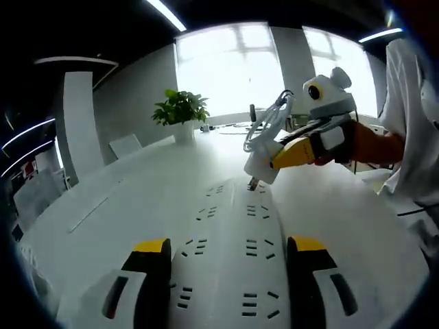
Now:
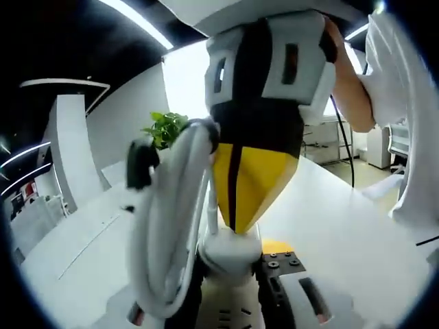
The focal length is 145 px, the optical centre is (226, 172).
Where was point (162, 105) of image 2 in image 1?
[172, 85]
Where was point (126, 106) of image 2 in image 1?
[135, 84]
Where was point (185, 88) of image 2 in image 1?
[195, 69]
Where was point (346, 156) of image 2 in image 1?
hidden
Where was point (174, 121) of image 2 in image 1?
[187, 99]
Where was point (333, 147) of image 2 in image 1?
hidden
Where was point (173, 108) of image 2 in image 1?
[182, 88]
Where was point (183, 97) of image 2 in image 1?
[193, 78]
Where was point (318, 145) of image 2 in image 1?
hidden
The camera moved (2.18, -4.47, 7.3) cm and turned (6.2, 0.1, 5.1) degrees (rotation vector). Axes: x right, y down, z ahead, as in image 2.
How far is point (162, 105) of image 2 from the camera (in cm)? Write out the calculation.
Same point in image 1: (172, 85)
Lens distortion: too large to triangulate
Depth ≈ 204.8 cm
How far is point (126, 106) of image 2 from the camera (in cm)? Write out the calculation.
Same point in image 1: (135, 84)
Lens distortion: too large to triangulate
Depth ≈ 202.9 cm
